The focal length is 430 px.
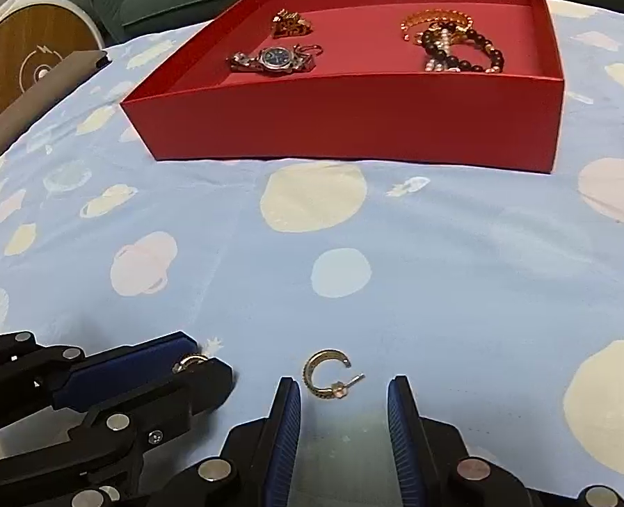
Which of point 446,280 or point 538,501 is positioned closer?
point 538,501

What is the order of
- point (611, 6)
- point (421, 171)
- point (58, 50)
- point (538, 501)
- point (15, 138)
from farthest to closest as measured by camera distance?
point (58, 50) → point (611, 6) → point (15, 138) → point (421, 171) → point (538, 501)

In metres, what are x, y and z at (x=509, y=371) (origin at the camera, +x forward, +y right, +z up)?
(0.126, 0.064, -0.038)

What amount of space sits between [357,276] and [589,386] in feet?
0.315

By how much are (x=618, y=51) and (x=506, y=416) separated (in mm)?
279

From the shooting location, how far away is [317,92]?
18.5 cm

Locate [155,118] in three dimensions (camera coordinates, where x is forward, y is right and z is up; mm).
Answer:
(235, -94, 81)

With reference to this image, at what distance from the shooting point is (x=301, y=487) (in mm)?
121

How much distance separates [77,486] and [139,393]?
3.8 centimetres

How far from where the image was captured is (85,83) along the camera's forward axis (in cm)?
48.4

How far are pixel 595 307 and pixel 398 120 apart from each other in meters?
0.114

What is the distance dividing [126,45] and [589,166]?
60.4 cm

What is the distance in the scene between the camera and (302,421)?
0.136m

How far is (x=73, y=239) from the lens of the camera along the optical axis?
0.805 ft

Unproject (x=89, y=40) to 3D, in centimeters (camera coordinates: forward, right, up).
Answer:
(107.9, -69.6, 66.3)

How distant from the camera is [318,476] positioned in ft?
0.402

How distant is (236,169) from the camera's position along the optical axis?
0.237 metres

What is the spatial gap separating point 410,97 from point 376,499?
154 mm

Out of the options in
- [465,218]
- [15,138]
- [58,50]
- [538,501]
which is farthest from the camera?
[58,50]

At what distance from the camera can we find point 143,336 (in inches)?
7.06

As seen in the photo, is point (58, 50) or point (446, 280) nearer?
point (446, 280)

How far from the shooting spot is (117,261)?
8.57 inches
